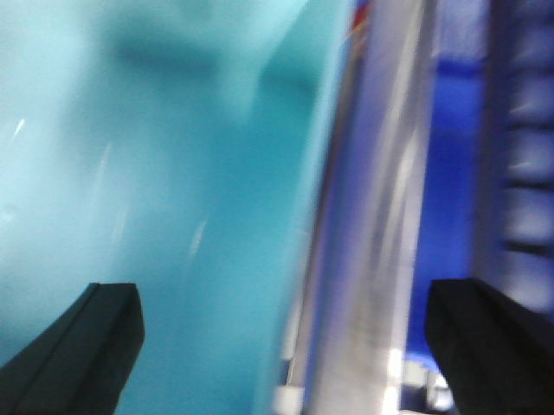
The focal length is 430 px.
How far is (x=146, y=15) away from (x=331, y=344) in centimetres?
19.3

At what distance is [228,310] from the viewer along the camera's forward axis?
22.2 centimetres

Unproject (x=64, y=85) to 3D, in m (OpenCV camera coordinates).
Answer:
(-0.122, -0.063, 0.249)

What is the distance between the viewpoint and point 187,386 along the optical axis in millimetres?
217

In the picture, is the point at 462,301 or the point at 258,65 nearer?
the point at 462,301

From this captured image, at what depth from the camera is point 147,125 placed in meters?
0.24

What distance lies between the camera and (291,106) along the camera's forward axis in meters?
0.25

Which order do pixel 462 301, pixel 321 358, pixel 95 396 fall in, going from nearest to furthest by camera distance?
pixel 95 396 → pixel 462 301 → pixel 321 358

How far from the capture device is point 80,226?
0.23 metres

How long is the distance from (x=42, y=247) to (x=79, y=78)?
0.10 m

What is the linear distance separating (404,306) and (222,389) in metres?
0.10

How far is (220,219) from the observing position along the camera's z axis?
9.05 inches

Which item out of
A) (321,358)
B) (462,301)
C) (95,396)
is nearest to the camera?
(95,396)

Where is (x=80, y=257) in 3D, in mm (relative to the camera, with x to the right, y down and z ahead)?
(-103, 34, 226)

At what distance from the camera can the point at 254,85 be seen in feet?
0.82

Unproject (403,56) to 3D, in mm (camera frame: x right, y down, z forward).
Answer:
(74, -80, 250)

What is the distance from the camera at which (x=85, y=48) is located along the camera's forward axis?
0.824 ft

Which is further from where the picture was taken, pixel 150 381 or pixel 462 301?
pixel 150 381

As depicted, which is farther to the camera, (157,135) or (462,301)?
(157,135)

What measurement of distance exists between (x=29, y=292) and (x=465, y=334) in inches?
8.34

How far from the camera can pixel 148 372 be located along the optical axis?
8.54 inches

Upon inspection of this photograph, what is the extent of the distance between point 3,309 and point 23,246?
0.03 m

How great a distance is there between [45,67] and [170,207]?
0.11 m
